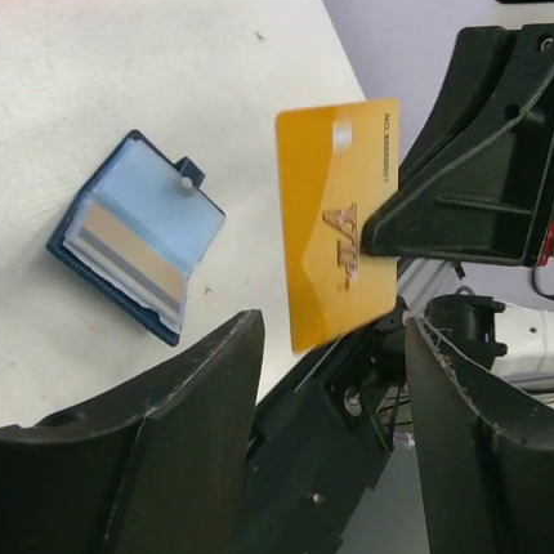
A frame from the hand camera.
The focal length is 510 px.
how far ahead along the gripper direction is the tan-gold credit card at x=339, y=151 Looks like 57 millimetres.
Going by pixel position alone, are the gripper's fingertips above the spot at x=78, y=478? Yes.
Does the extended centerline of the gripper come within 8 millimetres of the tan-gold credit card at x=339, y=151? No.
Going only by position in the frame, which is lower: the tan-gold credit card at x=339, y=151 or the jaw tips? The jaw tips are lower in the frame.
